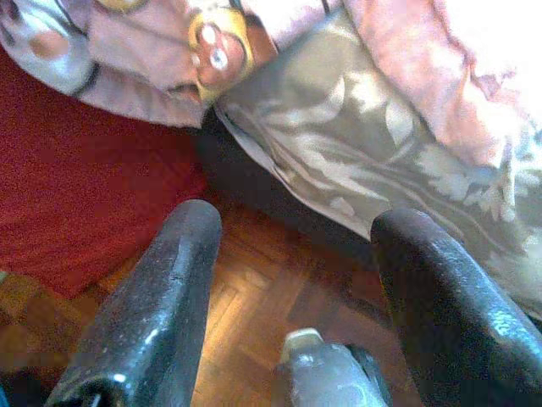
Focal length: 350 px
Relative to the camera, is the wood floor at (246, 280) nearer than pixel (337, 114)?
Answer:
no
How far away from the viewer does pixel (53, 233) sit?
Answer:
Somewhere near 49.7 centimetres.
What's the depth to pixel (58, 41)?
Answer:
32.8 centimetres.
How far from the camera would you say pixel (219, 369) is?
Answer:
About 60.1 centimetres.
